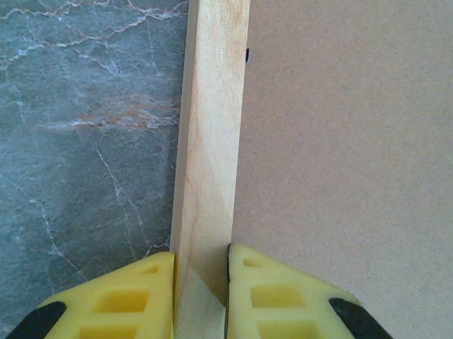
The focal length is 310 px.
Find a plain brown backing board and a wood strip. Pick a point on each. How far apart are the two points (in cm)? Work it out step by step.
Plain brown backing board: at (348, 186), depth ≈ 12.0 cm
Wood strip: at (214, 73), depth ≈ 9.3 cm
Difference in the image plane ≈ 6.4 cm
Depth difference = 12.0 − 9.3 = 2.7 cm
Straight-line distance = √(difference in the image plane² + depth difference²) = √(6.4² + 2.7²) = 6.9 cm
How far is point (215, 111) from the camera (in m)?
0.10
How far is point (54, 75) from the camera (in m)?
0.09
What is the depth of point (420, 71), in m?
0.13
